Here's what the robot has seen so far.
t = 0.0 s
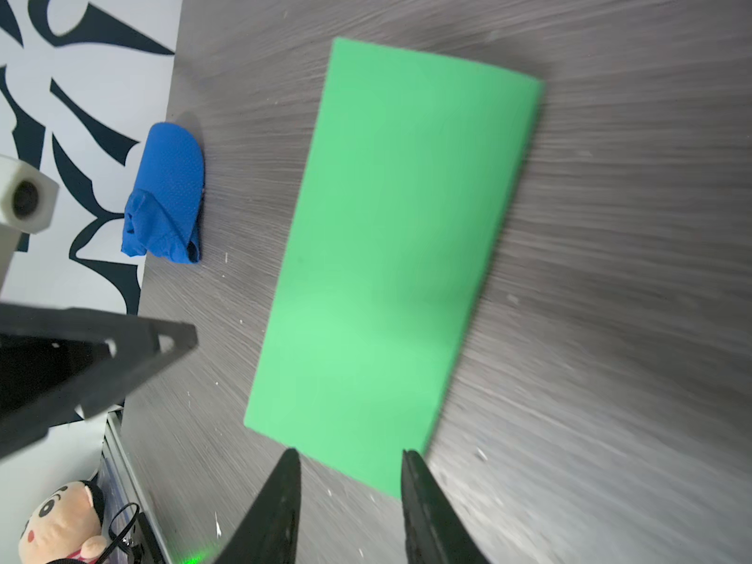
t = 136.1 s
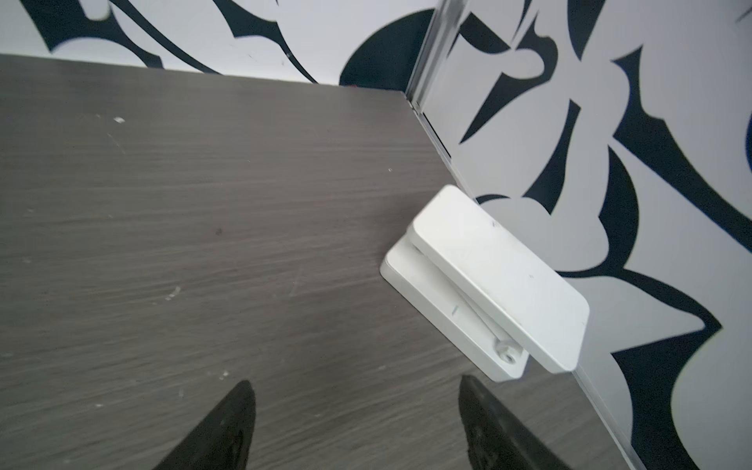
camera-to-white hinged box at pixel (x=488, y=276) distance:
19.0 centimetres
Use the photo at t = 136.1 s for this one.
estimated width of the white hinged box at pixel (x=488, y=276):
9.7 centimetres
